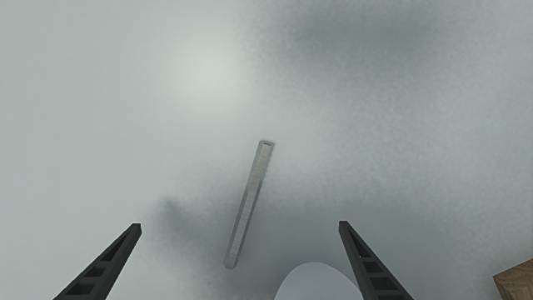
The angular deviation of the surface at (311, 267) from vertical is 20°.
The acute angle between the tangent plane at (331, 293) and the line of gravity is 2°.
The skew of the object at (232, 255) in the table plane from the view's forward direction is 17°.
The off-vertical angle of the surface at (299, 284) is 9°.
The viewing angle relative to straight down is 15°.
